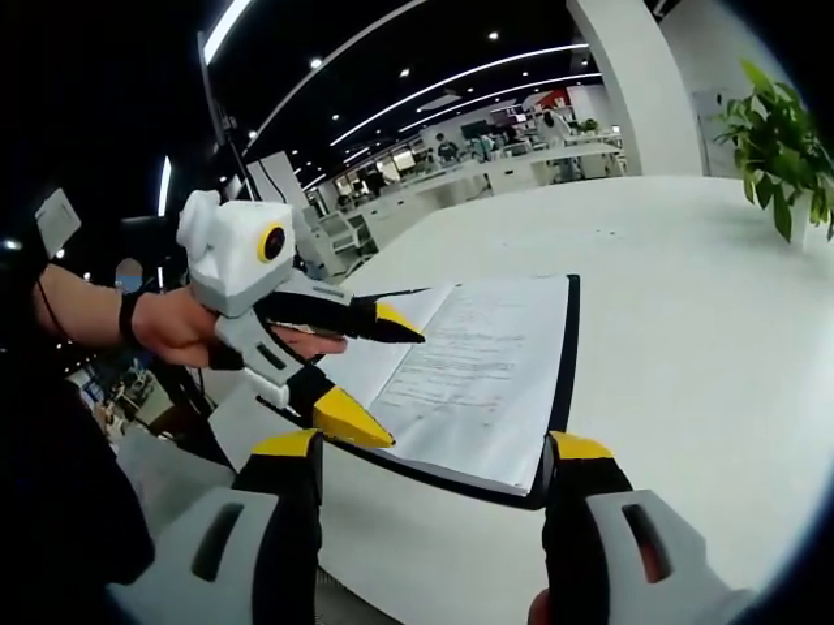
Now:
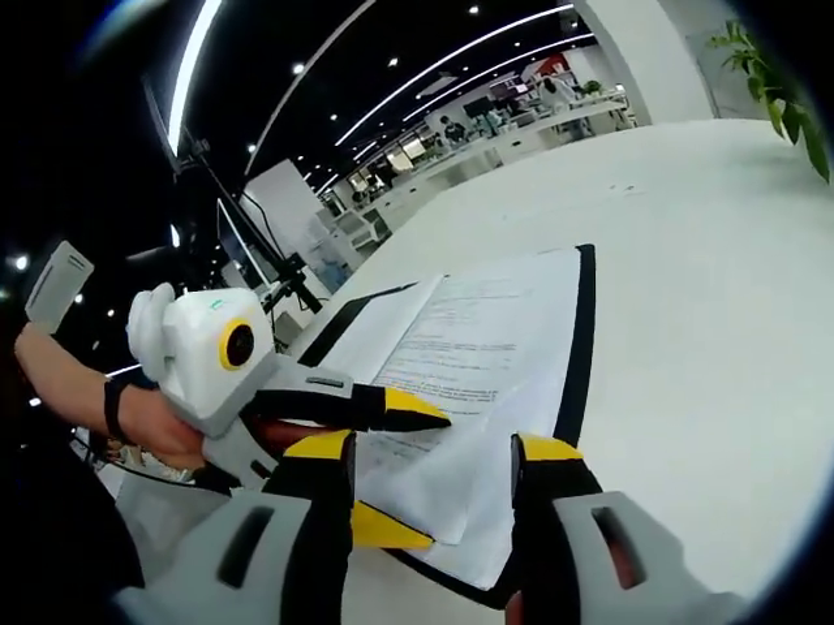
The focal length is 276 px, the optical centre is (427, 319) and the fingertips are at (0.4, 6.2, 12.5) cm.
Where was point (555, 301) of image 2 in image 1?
[547, 321]
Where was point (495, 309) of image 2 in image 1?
[494, 321]
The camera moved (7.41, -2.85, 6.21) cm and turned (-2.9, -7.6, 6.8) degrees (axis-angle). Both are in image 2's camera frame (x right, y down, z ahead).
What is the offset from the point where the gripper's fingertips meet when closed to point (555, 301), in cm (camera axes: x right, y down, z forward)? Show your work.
Match in image 1: (547, 321)
Lens distortion: too large to triangulate
Estimated depth ≈ 21.8 cm
Right of the camera ≈ 10.9 cm
Down from the camera ≈ -1.5 cm
Offset = (right, down, depth) − fingertips = (10.9, -1.5, 21.8) − (0.4, 6.2, 12.5) = (10.5, -7.7, 9.3) cm
Would closing now pinch that exact spot? no
